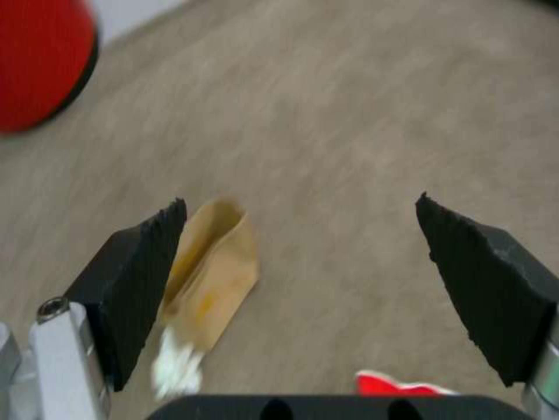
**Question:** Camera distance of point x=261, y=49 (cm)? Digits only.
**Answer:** 77.1

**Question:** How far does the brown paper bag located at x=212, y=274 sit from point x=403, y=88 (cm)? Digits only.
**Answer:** 59.0

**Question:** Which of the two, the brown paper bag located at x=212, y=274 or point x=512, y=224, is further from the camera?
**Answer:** point x=512, y=224

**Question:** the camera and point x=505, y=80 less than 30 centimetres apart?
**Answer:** Nope.

